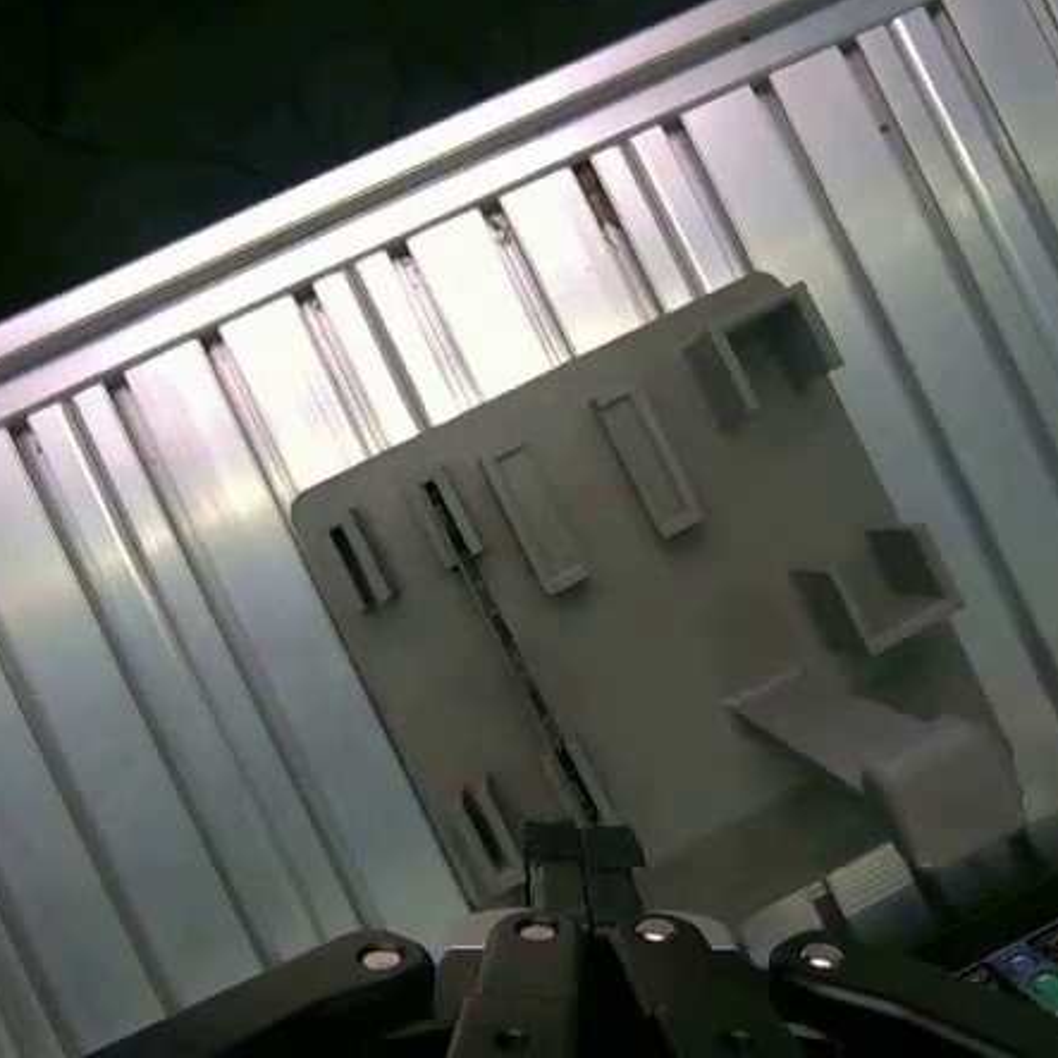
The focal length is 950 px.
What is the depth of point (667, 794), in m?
0.35
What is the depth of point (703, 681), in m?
0.35
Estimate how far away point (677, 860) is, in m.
0.35
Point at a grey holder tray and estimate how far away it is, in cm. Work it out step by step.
Pixel: (672, 514)
Edges: (534, 384), (785, 891)
Span in pixels = √((785 − 534)² + (891 − 384)²) = 566 px
Real span ≈ 21.3 cm
Depth = focal length × real span / span in pixels = 950 × 21.3 / 566 = 35.8 cm
